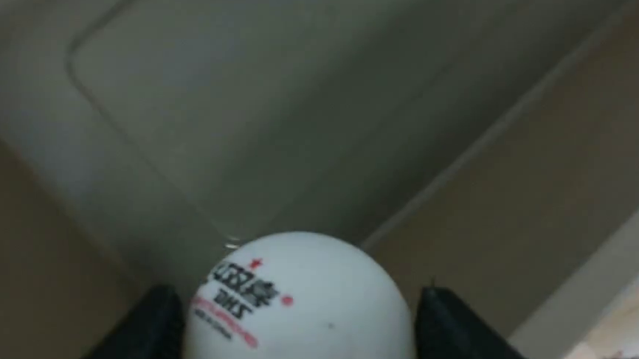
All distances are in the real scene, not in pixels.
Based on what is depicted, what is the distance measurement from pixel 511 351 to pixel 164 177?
17.2 cm

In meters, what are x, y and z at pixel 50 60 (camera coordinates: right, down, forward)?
(-0.097, -0.043, 0.237)

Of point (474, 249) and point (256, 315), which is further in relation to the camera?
point (474, 249)

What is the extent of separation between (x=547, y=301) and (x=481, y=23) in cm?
13.1

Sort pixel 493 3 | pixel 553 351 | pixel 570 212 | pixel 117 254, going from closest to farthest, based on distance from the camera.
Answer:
1. pixel 553 351
2. pixel 570 212
3. pixel 117 254
4. pixel 493 3

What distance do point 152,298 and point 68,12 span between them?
0.166 meters

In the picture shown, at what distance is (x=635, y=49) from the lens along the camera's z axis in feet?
0.799

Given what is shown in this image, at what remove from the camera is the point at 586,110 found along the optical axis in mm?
230

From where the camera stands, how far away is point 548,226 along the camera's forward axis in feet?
0.628

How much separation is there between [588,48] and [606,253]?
0.123m

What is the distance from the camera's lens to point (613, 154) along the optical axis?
0.654 ft

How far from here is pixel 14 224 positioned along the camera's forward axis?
205 millimetres

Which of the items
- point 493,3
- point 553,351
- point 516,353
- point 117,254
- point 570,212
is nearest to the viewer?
point 516,353

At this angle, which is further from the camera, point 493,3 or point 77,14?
point 493,3

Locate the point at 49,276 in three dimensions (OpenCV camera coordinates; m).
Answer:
(-0.082, 0.029, 0.199)

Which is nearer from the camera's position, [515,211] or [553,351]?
[553,351]

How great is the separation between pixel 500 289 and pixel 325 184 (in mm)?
87

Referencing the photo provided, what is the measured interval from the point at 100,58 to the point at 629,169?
0.583 feet

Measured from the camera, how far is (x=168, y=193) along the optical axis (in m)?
0.242

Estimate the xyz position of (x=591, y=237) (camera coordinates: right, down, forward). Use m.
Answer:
(0.070, 0.015, 0.176)

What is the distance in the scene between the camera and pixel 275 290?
10.0 centimetres

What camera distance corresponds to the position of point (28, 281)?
0.188m

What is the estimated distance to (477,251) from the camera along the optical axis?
206mm
